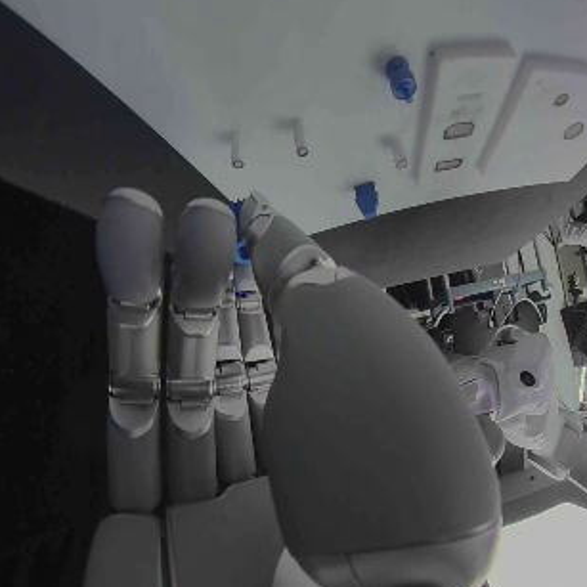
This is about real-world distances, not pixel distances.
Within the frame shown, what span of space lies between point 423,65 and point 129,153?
0.18 meters

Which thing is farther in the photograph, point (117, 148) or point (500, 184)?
point (500, 184)

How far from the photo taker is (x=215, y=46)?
3.83 inches

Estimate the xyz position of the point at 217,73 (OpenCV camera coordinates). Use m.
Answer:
(-0.038, -0.090, 0.110)

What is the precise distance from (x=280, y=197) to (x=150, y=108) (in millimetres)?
126

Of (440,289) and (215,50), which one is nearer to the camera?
(215,50)

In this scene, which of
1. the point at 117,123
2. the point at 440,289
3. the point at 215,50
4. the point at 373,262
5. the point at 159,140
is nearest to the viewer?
the point at 215,50

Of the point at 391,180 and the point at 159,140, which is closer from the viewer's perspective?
the point at 159,140

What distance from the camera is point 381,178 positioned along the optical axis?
214 mm

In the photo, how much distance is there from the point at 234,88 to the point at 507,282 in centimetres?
156.3

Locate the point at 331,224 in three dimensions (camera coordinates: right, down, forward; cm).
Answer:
(4.2, -6.2, 28.1)

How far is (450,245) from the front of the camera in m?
0.40

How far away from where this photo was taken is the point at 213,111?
0.429 feet

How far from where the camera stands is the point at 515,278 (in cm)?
109.8

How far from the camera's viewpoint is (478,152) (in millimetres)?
175

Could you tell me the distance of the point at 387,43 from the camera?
0.10m

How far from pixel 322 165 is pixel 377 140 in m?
0.04

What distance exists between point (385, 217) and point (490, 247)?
310 millimetres

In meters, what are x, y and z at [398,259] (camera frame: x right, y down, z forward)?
(0.186, -0.051, 0.433)

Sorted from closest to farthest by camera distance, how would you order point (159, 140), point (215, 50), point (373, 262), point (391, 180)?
point (215, 50) → point (159, 140) → point (391, 180) → point (373, 262)

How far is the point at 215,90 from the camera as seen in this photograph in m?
0.12

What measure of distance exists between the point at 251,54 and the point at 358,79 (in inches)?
2.34

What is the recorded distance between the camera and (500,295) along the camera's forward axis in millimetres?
1167
